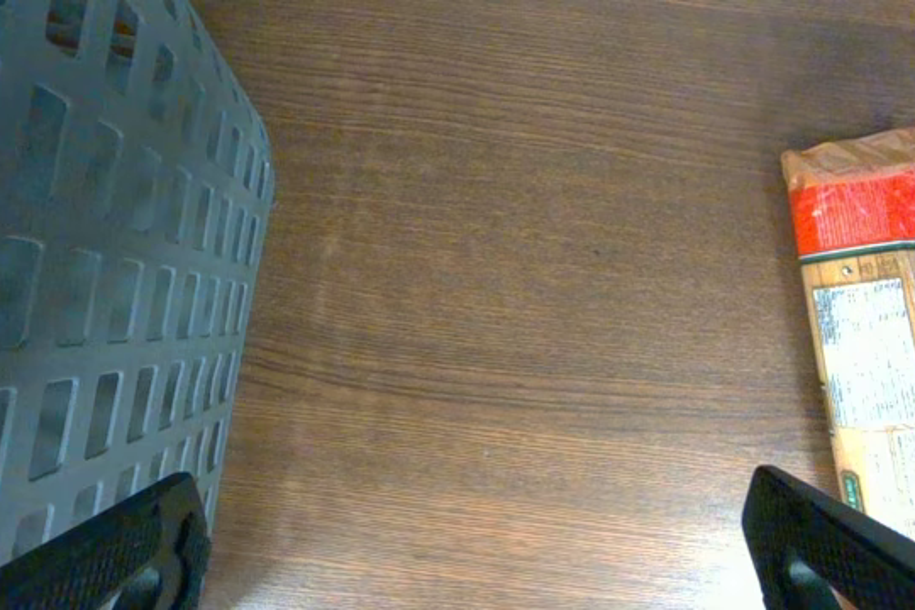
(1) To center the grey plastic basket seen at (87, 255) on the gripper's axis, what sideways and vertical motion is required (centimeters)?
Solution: Left by 12.5 centimeters and up by 1.0 centimeters
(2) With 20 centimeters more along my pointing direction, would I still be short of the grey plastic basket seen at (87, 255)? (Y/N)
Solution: N
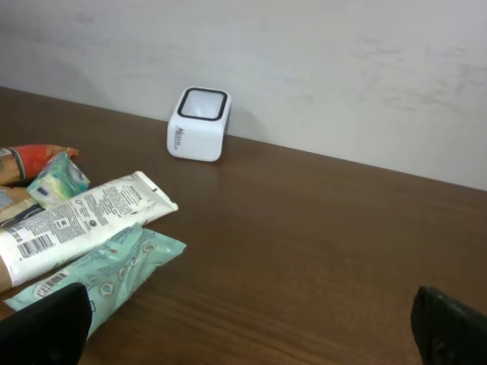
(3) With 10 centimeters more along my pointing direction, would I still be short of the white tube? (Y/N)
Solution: Y
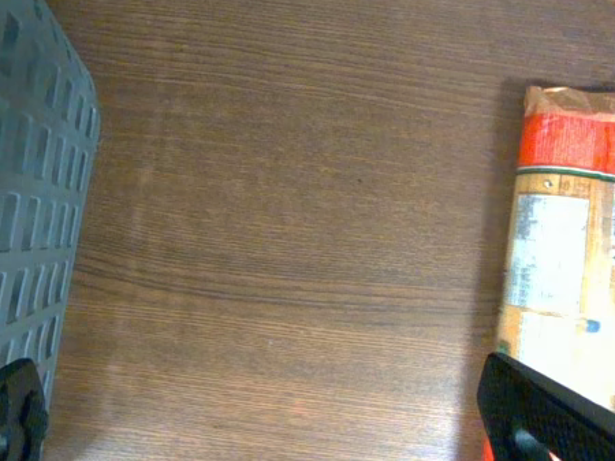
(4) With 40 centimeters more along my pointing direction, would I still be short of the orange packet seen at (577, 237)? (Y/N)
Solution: N
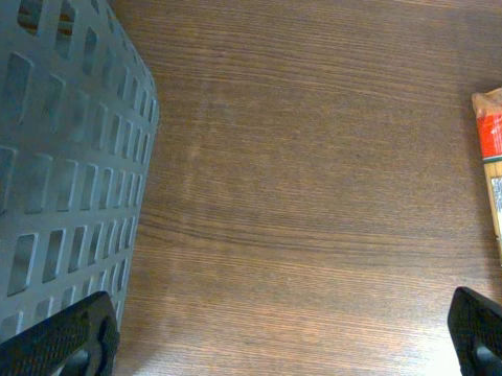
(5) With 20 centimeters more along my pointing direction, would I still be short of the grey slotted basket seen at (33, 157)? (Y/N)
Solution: N
